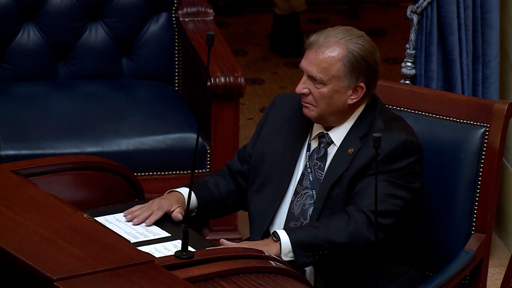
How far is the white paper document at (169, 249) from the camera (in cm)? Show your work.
Edge pixels: (136, 248), (195, 250)
Real size ≈ 15.2 cm
Apparent size = √((195 − 136)² + (250 − 248)²) = 59 px
Focal length ≈ 4150 px
Distance = focal length × real size / apparent size = 4150 × 15.2 / 59 = 1069.2 cm
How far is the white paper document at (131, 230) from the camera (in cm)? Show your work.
Edge pixels: (94, 218), (171, 235)
Real size ≈ 20.4 cm
Apparent size = √((171 − 94)² + (235 − 218)²) = 79 px
Distance = focal length × real size / apparent size = 4150 × 20.4 / 79 = 1071.6 cm
